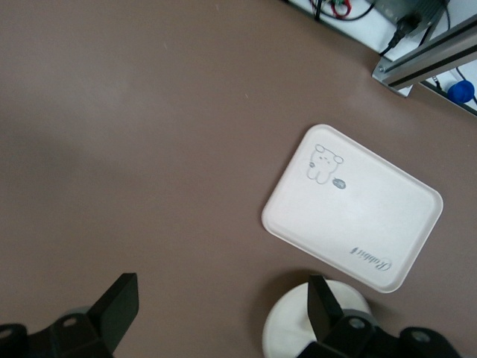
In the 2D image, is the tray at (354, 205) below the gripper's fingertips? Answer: No.
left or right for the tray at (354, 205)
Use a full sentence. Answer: The lateral correction needed for the tray at (354, 205) is to the right.
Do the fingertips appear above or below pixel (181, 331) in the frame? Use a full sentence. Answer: In the frame, the fingertips are above pixel (181, 331).
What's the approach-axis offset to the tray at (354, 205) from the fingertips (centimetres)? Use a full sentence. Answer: Measured along the approach axis, the fingertips are short of the tray at (354, 205) by 37.3 centimetres.
